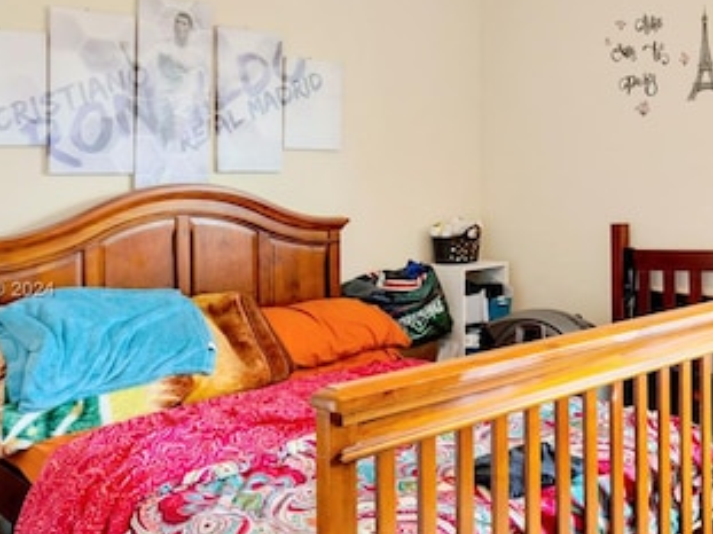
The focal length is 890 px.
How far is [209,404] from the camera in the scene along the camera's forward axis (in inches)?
114

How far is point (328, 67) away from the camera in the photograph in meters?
3.99

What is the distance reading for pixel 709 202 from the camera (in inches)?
136

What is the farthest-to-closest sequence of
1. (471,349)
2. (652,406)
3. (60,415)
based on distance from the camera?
1. (471,349)
2. (652,406)
3. (60,415)

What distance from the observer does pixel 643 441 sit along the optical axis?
201 cm

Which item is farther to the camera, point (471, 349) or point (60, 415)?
point (471, 349)

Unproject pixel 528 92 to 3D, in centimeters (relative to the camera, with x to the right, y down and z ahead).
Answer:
(84, -85, 427)

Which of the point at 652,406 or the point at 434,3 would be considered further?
the point at 434,3

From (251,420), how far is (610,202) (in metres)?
2.05

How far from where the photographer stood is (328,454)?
1.45 meters

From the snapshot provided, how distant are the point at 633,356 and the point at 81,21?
93.4 inches

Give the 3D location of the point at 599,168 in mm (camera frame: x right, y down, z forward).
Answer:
(1106, -451, 3936)

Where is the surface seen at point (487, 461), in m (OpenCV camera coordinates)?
(0.31, 0.46, 2.05)

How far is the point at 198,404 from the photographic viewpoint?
116 inches

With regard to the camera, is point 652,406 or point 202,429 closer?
point 202,429

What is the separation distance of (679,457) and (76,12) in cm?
257

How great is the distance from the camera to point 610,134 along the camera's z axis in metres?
3.88

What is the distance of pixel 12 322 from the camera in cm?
289

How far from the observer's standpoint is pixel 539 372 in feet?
5.86

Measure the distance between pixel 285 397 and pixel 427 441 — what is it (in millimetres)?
1366

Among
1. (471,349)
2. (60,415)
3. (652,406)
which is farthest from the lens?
(471,349)

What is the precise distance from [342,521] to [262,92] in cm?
260

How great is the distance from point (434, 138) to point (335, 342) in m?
1.41
